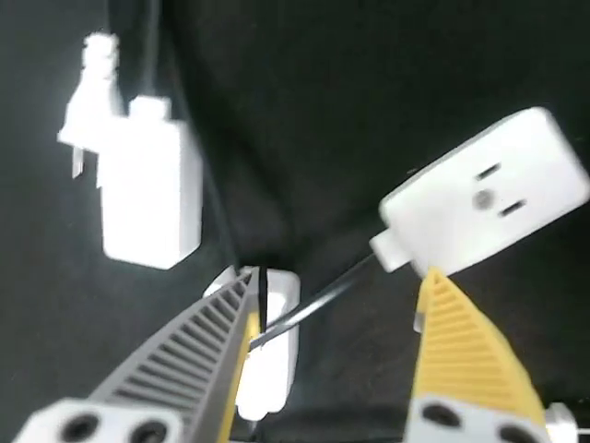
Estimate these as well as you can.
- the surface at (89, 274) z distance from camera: 19 cm
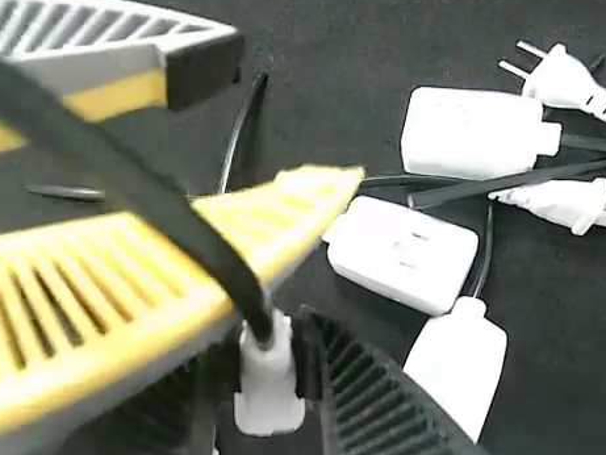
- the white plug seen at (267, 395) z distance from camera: 12 cm
